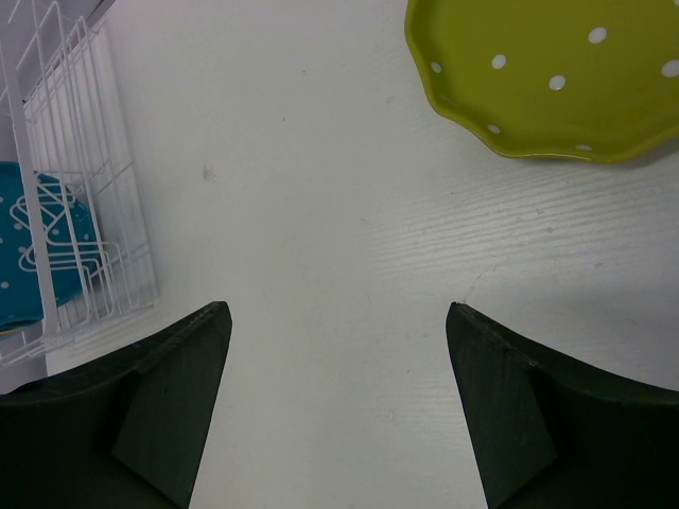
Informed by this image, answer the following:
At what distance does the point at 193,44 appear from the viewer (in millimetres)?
408

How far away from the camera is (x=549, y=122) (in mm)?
215

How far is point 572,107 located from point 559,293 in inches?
3.79

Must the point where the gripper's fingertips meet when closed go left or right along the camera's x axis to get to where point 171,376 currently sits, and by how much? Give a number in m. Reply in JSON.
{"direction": "left", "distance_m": 0.039}

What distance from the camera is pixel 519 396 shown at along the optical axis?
86 mm

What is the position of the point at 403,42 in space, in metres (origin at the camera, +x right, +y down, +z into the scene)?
(0.045, -0.138, 0.273)

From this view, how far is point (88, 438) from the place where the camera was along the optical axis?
67 millimetres

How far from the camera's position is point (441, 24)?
24.8cm

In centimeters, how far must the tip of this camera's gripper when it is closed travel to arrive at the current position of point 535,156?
13.6

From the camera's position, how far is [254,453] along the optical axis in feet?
1.23

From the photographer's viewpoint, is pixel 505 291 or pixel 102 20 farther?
pixel 102 20

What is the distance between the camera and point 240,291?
0.38 meters

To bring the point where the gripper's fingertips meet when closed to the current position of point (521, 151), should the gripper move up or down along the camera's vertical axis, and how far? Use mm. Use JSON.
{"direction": "up", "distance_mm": 73}

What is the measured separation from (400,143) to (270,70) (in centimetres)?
14.4

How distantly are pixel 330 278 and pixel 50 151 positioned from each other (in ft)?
1.83

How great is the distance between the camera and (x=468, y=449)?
0.840 ft

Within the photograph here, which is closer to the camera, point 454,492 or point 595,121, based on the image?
point 595,121

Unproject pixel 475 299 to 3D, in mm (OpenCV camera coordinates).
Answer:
(84, 28, 250)

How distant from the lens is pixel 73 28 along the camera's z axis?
1.831 feet

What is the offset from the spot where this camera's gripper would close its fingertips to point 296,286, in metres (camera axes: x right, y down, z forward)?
(-0.032, 0.007, 0.188)

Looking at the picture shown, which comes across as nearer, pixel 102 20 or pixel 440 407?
pixel 440 407

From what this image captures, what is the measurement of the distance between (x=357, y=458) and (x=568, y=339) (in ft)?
0.57

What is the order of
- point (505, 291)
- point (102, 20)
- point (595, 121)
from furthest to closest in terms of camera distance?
point (102, 20) > point (505, 291) > point (595, 121)

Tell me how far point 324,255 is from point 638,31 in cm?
22.2

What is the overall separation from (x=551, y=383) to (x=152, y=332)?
18.57 inches

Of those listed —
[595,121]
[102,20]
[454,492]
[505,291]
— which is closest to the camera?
[595,121]

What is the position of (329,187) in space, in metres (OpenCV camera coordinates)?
(-0.005, -0.049, 0.314)
